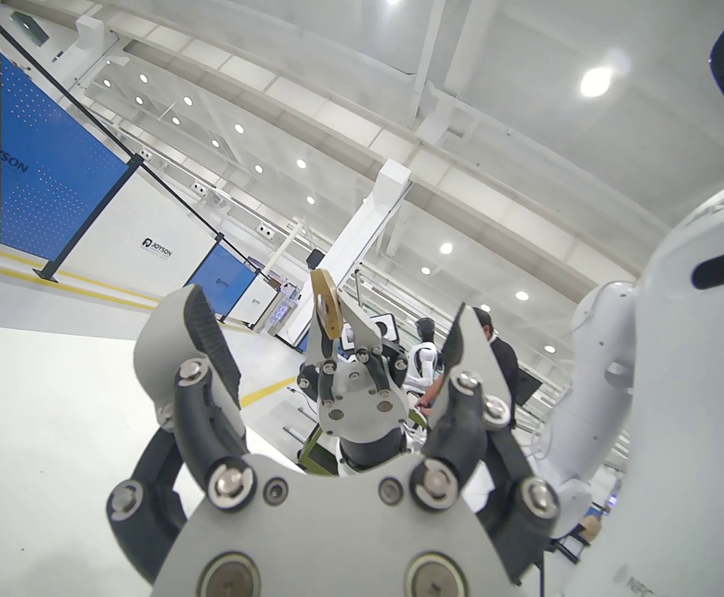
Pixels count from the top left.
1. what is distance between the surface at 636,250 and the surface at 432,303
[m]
roughly 5.29 m
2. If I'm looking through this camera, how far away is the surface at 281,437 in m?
roughly 2.25 m
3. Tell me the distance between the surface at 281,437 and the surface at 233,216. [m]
roughly 6.76 m
